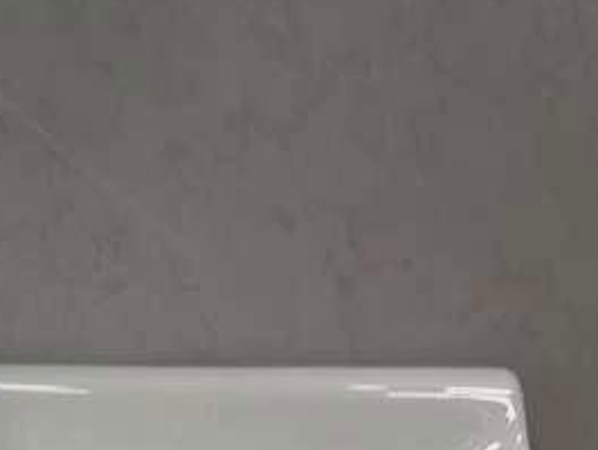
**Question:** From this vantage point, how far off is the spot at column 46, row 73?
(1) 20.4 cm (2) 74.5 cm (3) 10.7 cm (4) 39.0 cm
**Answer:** 4

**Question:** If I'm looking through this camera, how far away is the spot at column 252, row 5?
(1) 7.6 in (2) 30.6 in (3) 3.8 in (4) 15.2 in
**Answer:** 4

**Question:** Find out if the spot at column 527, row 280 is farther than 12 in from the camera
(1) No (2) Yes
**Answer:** 2

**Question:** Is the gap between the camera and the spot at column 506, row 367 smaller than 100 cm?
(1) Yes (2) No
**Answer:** 1

